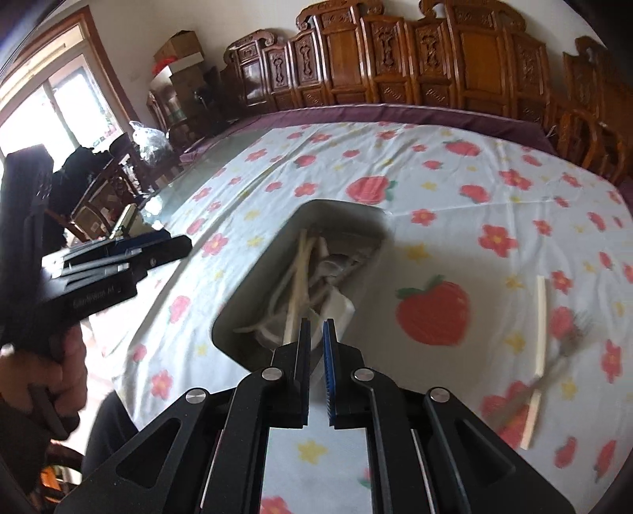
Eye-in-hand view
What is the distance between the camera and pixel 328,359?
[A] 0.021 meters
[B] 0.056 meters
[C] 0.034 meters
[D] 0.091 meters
D

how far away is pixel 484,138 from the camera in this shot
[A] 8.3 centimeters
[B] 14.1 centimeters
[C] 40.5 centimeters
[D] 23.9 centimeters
C

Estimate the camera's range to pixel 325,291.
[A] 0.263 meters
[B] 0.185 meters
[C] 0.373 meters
A

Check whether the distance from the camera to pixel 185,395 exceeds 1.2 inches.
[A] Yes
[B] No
A

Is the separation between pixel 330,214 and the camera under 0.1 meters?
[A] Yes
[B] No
B

